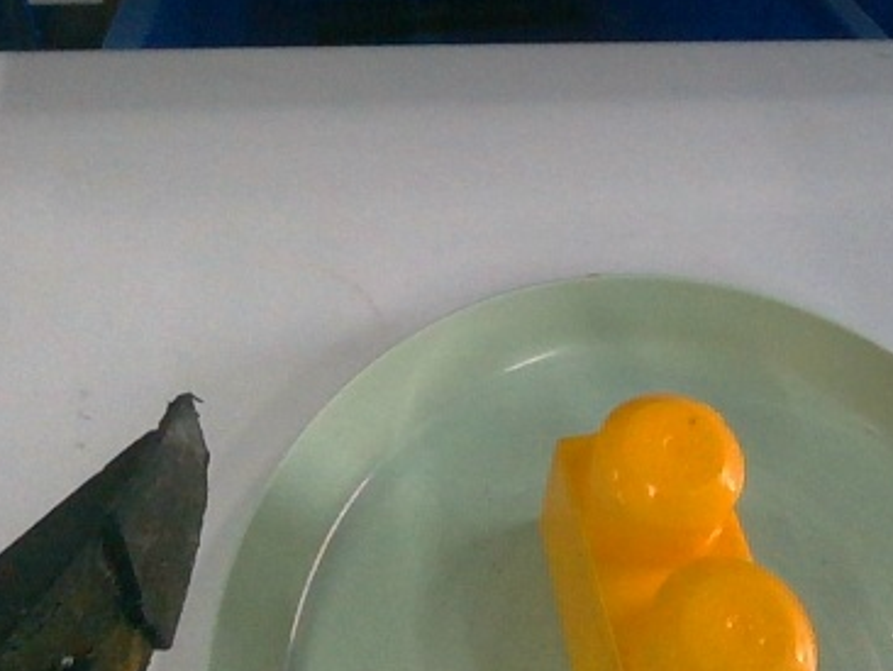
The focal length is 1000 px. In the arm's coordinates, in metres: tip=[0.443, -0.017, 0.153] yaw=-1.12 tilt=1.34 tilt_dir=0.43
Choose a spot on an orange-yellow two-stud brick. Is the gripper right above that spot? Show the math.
Orange-yellow two-stud brick: pixel (677, 596)
Going straight down, the gripper lands: below the picture
Offset right in the picture ≈ 0.019 m
Offset up in the picture ≈ 0.019 m
Picture right, in the arm's axes = (cos(yaw), sin(yaw)) = (cos(-1.12), sin(-1.12)) = (0.436, -0.900)
Picture up, in the arm's axes = (-sin(yaw), cos(yaw)) = (0.900, 0.436)
Move = offset right · picture right + offset up · picture up = 0.019 · (0.436, -0.900) + 0.019 · (0.900, 0.436) = (0.025, -0.009) m
Target = tip + move = (0.443, -0.017) + (0.025, -0.009) = (0.468, -0.026) m
Length of the move = √(0.025² + (-0.009)²) = 0.027 m
Lined up (within 0.02 m)? 0.027 ≥ 0.02, so no
